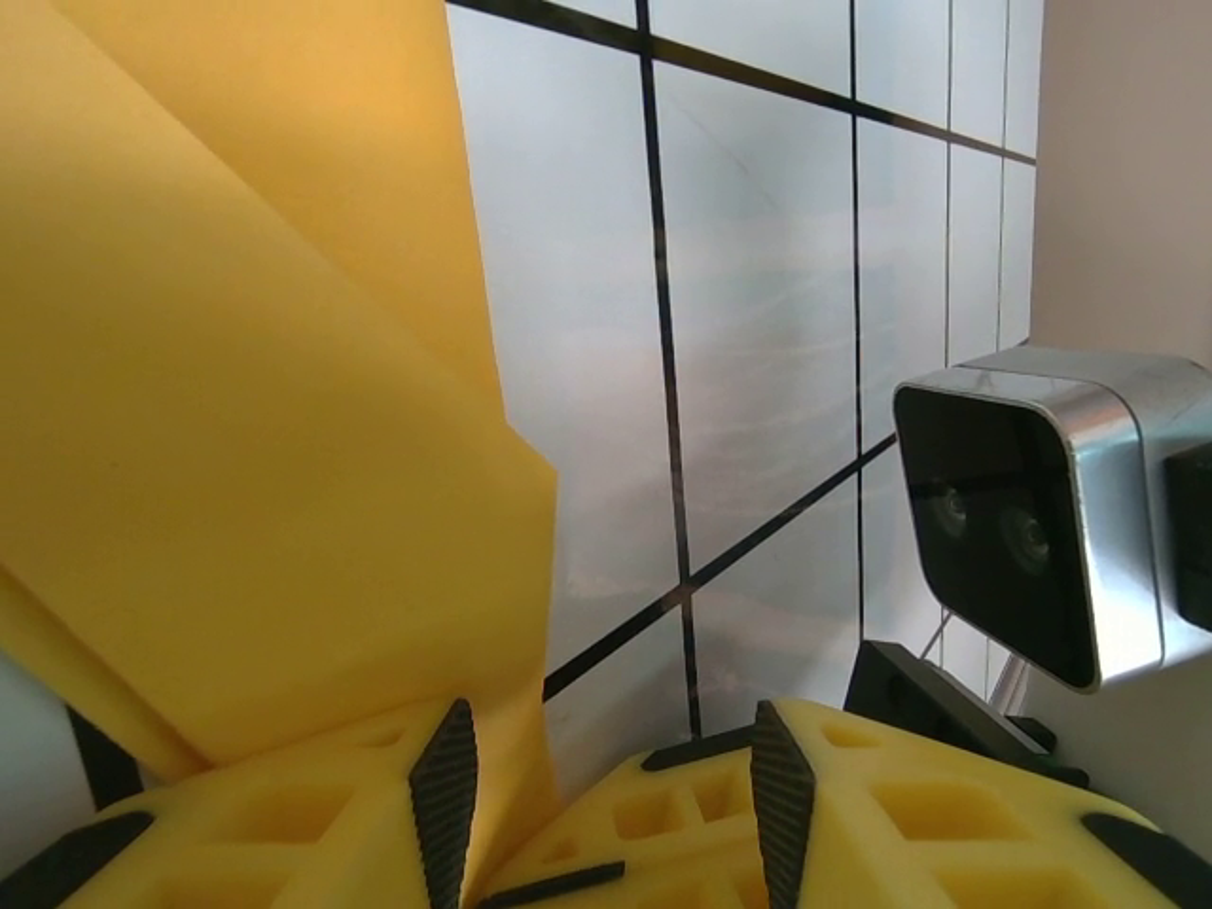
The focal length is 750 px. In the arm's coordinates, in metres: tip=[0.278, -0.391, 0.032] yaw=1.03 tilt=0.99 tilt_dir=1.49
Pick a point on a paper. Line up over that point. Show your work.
Paper: at (247, 417)
Going straight down, the gripper lands at: (513, 699)
Gap right in the image ~ -0.039 m
Gap up in the image ~ 0.040 m
Image right, in the arm's axes = (cos(yaw), sin(yaw)) = (cos(1.03), sin(1.03)) = (0.515, 0.857)
Image up, in the arm's axes = (-sin(yaw), cos(yaw)) = (-0.857, 0.515)
Move = gap right * image right + gap up * image up = -0.039 * (0.515, 0.857) + 0.040 * (-0.857, 0.515) = (-0.054, -0.013) m
Goal = tip + move = (0.278, -0.391) + (-0.054, -0.013) = (0.224, -0.404) m
Length of the move = sqrt((-0.054)**2 + (-0.013)**2) = 0.056 m
Lined up before the move (within 0.02 m)? 0.056 >= 0.02, so no
